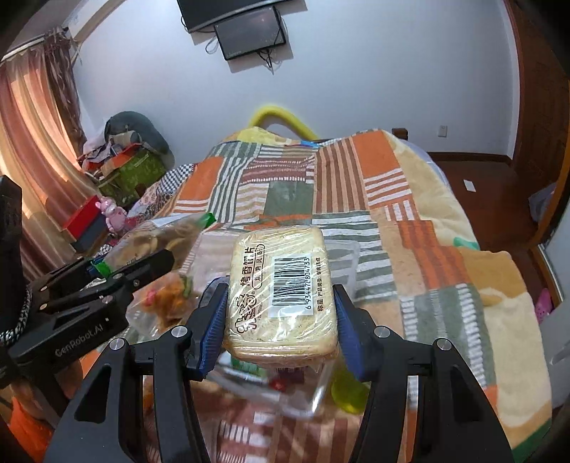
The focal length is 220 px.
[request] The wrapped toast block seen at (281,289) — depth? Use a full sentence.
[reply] In camera coordinates, the wrapped toast block seen at (281,289) has a depth of 10.5 centimetres.
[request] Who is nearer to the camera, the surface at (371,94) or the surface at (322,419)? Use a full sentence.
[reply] In the depth comparison of the surface at (371,94) and the surface at (322,419), the closer one is the surface at (322,419).
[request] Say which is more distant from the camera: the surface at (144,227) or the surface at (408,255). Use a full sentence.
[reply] Between the surface at (144,227) and the surface at (408,255), the object deeper in the scene is the surface at (408,255).
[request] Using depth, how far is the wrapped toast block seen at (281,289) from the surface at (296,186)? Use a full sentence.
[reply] A straight line from the wrapped toast block seen at (281,289) to the surface at (296,186) would be 44.3 centimetres long.
